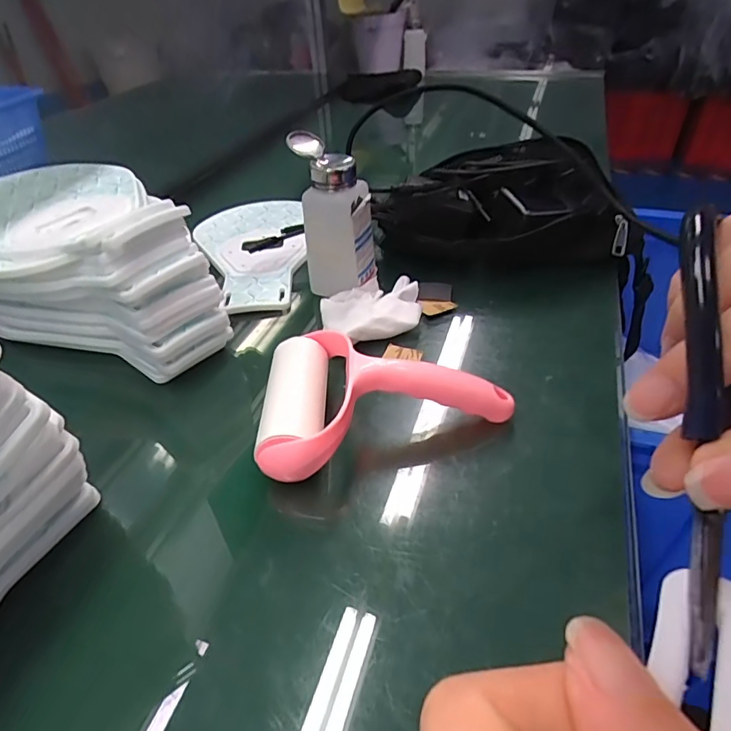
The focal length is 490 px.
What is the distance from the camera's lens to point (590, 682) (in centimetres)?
7.9

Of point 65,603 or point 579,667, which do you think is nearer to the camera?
point 579,667

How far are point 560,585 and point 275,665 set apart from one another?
0.158 metres

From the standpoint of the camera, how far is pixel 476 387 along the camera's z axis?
348 mm

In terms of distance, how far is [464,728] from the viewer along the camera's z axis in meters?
0.071

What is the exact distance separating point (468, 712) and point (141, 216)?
1.183 feet

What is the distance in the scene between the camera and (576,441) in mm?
345

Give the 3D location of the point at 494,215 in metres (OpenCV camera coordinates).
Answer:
(0.132, -0.153, 0.504)

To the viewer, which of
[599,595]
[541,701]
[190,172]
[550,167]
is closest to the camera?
[541,701]

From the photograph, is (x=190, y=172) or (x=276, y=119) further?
(x=190, y=172)

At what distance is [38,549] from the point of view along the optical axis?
29.0cm

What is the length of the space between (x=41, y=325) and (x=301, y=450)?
0.298 m

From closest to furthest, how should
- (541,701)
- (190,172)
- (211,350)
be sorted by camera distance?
(541,701) → (211,350) → (190,172)

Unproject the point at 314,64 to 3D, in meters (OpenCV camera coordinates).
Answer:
(-0.143, -0.851, 1.393)

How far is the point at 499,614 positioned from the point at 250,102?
4.430 feet

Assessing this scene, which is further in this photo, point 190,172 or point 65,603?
point 190,172

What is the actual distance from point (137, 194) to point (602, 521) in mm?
466

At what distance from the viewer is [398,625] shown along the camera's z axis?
25.7cm

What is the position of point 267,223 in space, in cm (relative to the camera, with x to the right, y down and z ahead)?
(-12.5, -18.1, 62.8)

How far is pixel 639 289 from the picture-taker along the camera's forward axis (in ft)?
1.723

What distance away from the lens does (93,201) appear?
0.454 meters

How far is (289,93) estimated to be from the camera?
125.6 cm

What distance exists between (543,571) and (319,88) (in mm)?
1322
